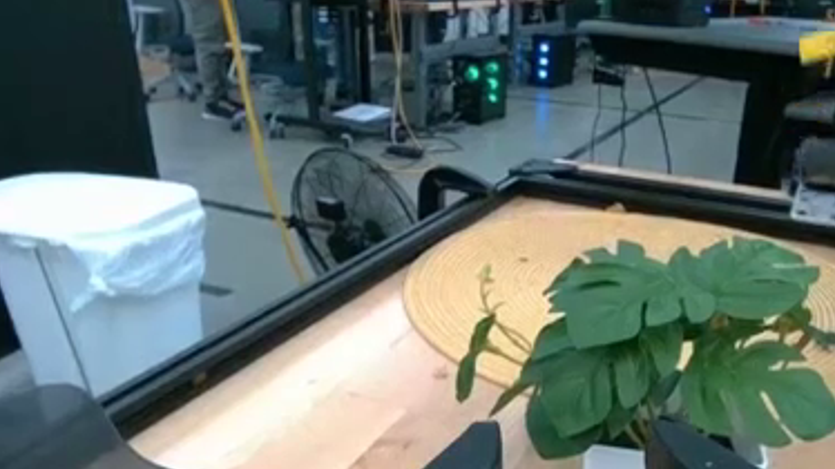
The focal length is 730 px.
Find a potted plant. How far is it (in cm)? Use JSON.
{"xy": [677, 338], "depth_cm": 23.1}
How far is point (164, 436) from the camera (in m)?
0.377
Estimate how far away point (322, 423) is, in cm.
39.3
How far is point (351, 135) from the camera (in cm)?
438.2
